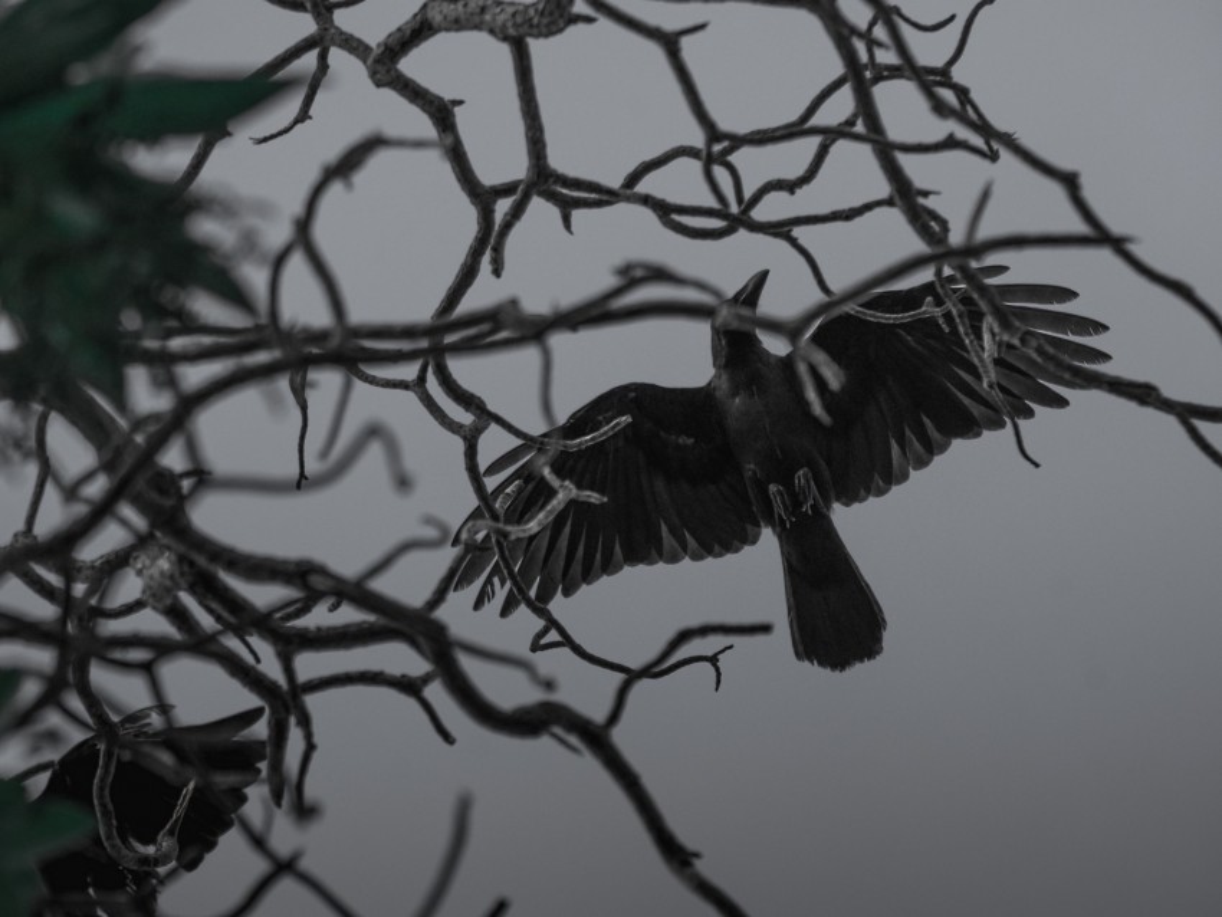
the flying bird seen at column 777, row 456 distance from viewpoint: 2.1 meters
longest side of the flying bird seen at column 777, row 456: 0.8 meters
